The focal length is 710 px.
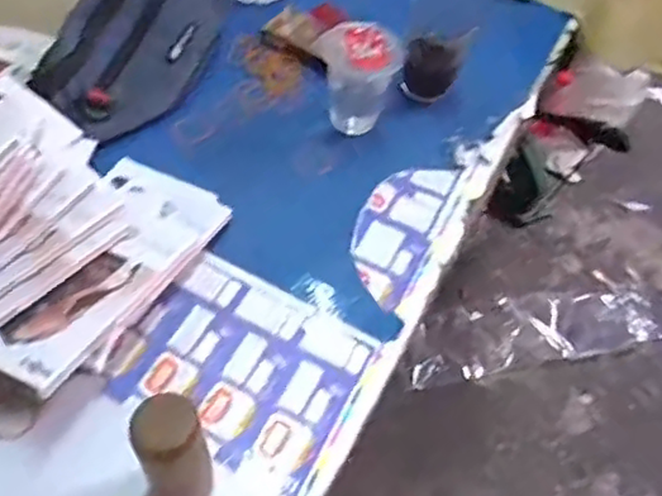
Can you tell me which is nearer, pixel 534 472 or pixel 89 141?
pixel 89 141

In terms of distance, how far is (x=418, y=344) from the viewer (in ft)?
4.740

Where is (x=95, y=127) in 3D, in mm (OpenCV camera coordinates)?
(-218, -112, 644)

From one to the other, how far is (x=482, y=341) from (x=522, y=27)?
81.4 centimetres

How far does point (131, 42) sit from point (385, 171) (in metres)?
0.287

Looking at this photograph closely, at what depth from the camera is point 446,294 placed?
59.71 inches

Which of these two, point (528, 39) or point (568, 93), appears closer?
point (528, 39)

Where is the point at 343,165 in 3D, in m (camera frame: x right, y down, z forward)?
(0.013, -0.084, 0.719)

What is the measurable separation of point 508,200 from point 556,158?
0.488ft

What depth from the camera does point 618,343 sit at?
1523mm

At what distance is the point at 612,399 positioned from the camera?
1.477 m

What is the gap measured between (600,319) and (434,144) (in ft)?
3.273

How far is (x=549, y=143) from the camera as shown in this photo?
1.657m

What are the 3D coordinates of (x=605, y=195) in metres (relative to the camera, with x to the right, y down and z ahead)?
(0.671, -0.129, 1.755)

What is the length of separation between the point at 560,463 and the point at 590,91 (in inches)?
30.42

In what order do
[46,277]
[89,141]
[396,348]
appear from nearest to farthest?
[46,277], [396,348], [89,141]

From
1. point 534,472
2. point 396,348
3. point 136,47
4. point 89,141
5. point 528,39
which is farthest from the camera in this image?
point 534,472

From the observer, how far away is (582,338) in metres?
1.555

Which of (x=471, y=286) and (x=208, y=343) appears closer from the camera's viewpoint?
(x=208, y=343)

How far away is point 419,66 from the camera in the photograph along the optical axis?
2.300 feet

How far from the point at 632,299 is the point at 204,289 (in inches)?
49.59

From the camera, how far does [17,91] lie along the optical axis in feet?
2.069

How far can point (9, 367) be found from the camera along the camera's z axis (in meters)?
0.453
